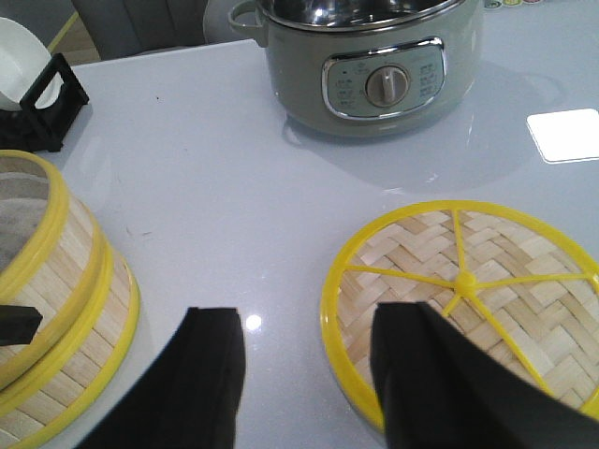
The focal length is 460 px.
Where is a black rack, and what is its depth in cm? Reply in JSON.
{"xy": [32, 130], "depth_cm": 61.0}
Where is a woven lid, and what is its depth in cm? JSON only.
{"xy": [508, 280], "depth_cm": 34.5}
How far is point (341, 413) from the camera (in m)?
0.336
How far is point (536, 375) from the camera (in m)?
0.303
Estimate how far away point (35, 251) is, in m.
0.312
